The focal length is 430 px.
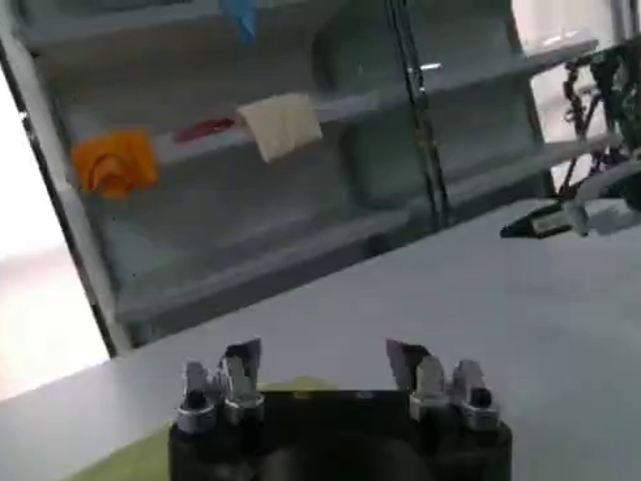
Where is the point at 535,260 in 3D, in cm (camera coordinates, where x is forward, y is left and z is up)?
(52.2, -25.5, -2.4)

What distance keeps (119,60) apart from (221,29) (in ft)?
1.066

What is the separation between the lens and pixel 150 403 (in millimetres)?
414

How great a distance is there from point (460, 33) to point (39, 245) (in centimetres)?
182.5

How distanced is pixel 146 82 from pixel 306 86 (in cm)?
57.0

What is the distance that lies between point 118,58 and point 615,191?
4.405ft

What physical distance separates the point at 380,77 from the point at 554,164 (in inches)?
30.02

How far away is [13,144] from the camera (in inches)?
56.28

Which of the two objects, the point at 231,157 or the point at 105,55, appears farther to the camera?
the point at 231,157

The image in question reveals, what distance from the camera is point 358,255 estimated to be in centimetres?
170.7

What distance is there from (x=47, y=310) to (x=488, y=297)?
159.6 cm

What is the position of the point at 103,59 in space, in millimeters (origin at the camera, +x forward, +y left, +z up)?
(1229, 636, 530)

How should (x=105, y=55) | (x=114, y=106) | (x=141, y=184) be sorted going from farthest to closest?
1. (x=114, y=106)
2. (x=105, y=55)
3. (x=141, y=184)

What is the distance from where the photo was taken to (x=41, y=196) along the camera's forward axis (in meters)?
1.470

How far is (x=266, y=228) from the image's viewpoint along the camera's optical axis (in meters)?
1.589

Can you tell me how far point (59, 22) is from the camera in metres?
1.011

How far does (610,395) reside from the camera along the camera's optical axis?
27.3 cm

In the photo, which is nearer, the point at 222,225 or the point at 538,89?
the point at 222,225

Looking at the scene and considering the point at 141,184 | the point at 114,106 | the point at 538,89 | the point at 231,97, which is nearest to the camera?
the point at 141,184

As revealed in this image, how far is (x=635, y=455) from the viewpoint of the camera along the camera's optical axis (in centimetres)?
22.8

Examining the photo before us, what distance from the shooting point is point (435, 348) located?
383 millimetres

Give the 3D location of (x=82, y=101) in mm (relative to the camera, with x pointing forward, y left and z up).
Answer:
(1341, 763, 446)

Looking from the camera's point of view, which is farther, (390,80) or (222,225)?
(222,225)
